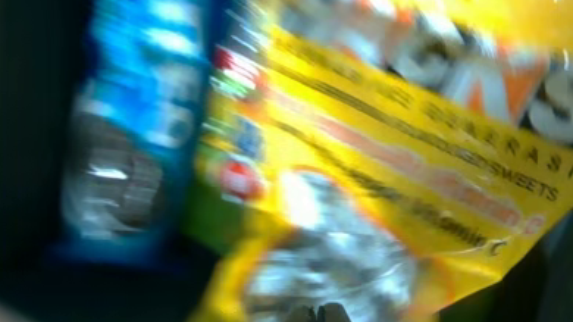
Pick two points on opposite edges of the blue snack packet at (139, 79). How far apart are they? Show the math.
Real span: about 4.5 cm
Edges: (88, 72), (206, 89)
Apparent span = sqrt((206 - 88)^2 + (89 - 72)^2) = 119 px
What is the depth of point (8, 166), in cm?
16.9
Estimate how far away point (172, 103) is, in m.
0.182
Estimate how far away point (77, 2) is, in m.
0.171
